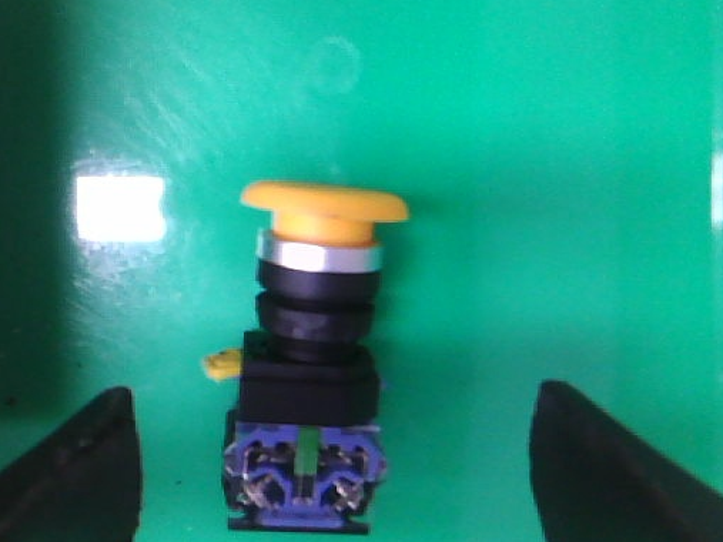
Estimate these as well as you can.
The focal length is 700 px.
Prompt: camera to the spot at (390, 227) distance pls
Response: Depth: 193 millimeters.

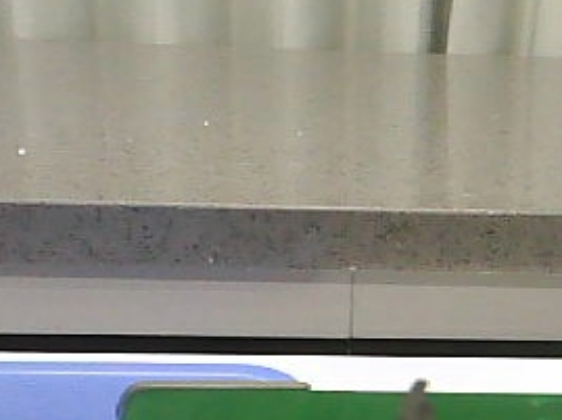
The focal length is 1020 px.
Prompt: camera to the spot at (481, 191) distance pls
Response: Depth: 633 millimeters.

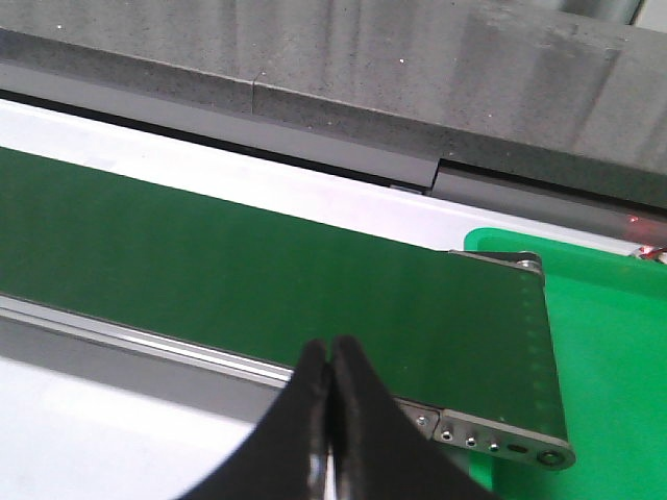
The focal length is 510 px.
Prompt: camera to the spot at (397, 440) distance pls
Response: Depth: 72 millimeters.

